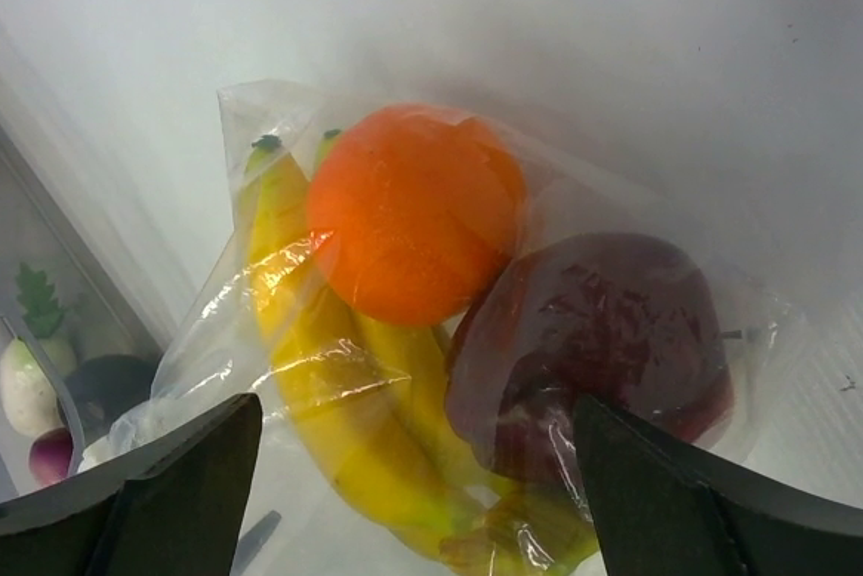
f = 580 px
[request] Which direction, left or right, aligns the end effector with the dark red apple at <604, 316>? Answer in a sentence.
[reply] The dark red apple at <604, 316> lies to the gripper's right.
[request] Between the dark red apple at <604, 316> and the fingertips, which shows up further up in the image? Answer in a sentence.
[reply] In the image, the dark red apple at <604, 316> appears further up.
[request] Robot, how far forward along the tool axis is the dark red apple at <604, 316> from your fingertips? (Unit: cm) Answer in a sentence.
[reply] For the fingertips to be even with the dark red apple at <604, 316>, the arm must advance 2.1 centimetres.
